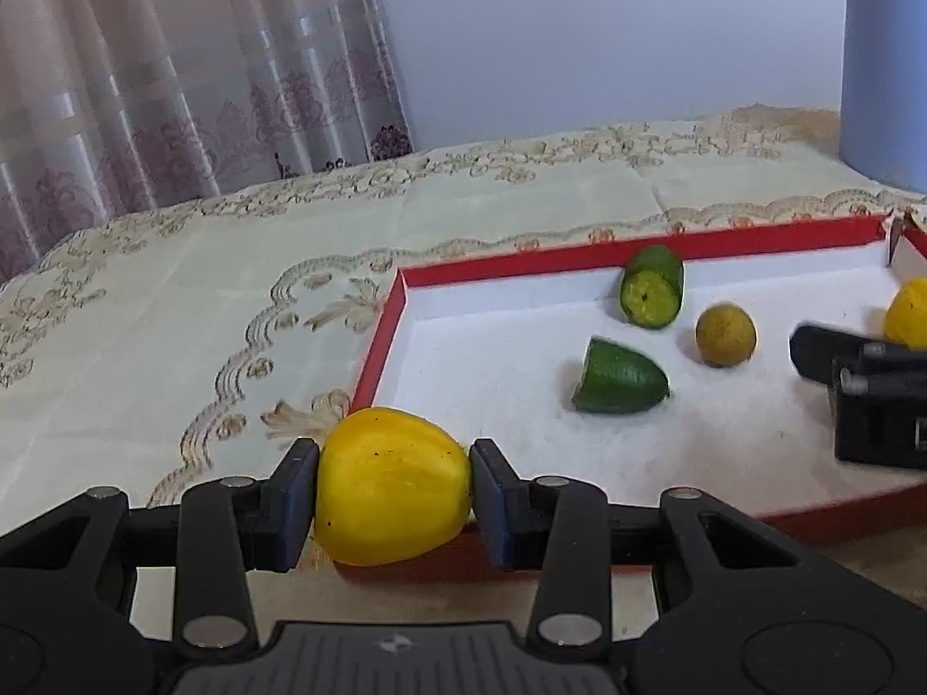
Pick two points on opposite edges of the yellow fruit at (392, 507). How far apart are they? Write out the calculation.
Physical size ~ 3.7 cm
Edges: (389, 562), (398, 410)
Size in the image = sqrt((398 - 389)**2 + (562 - 410)**2) = 152 px
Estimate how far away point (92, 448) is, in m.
0.321
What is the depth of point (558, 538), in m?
0.082
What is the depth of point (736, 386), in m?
0.248
